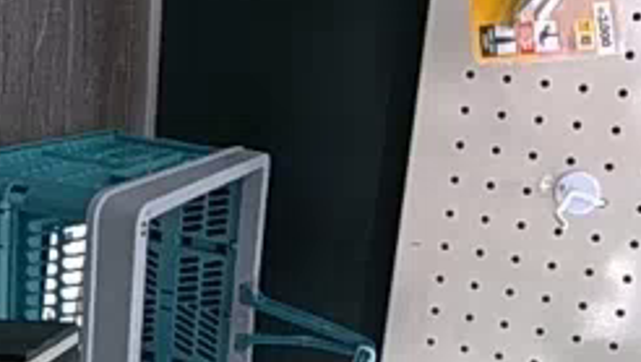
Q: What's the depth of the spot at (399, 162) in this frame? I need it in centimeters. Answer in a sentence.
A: Looking through the camera, the spot at (399, 162) is about 52.4 centimeters away.
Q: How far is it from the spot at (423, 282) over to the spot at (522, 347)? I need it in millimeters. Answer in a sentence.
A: A straight line from the spot at (423, 282) to the spot at (522, 347) would be 97 millimeters long.
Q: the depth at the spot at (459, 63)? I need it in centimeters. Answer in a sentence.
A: The spot at (459, 63) appears at a camera distance of 46.1 centimeters.
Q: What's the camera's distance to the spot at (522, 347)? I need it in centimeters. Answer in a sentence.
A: The range from the camera to the spot at (522, 347) is 47.7 centimeters.
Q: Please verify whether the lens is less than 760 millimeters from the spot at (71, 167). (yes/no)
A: yes
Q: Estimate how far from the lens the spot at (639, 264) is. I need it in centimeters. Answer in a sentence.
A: In camera coordinates, the spot at (639, 264) has a depth of 43.8 centimeters.
